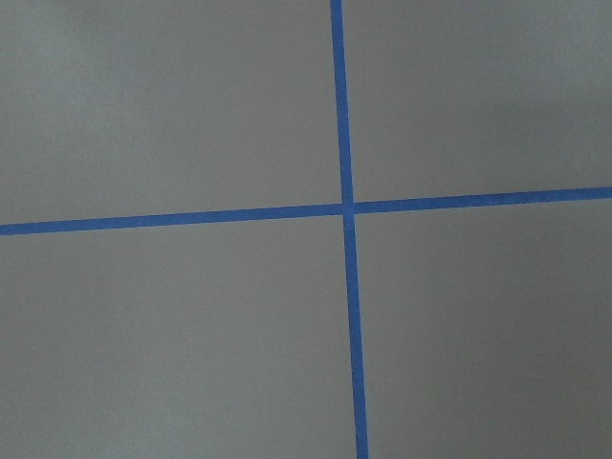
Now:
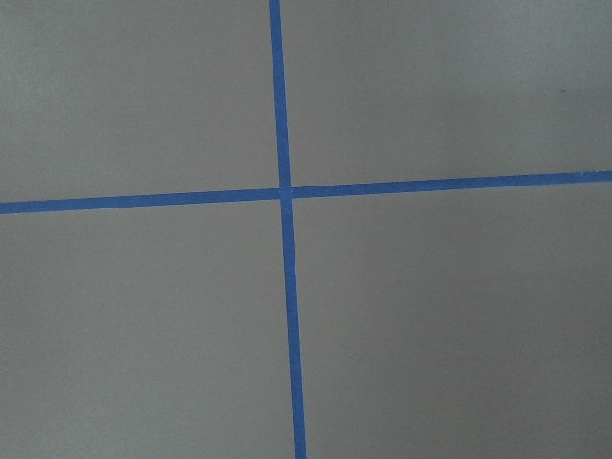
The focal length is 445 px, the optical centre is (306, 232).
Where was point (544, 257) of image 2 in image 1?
out of view
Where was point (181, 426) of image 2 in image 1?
[245, 440]
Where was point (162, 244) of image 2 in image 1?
[226, 259]
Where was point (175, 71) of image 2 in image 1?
[239, 89]
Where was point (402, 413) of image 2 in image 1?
[469, 436]
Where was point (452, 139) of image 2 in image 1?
[523, 150]
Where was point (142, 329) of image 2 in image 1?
[207, 342]
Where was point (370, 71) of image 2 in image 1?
[435, 82]
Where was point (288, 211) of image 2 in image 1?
[350, 227]
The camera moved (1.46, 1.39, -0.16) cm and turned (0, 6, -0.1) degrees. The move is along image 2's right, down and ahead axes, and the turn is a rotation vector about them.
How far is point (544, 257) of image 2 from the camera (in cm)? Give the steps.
Same point in image 1: out of view, so can't triangulate
Depth ≈ 40.3 cm
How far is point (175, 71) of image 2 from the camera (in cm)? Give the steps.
Same point in image 1: (239, 89)
Lens distortion: small
With the camera's turn undone = (239, 89) rotated by (0, -6, 0.1) degrees = (191, 86)
Shift in x = 191 − 175 = 16 px
Pixels from centre = 191 − 306 = -115 px
Depth = (focal length × move right − pixels from centre × move ahead) ÷ shift = (445 × 1.46 − (-115) × (-0.16)) ÷ 16 = (649.7 − 18.4) ÷ 16 = 631.3 ÷ 16 = 39.5 cm
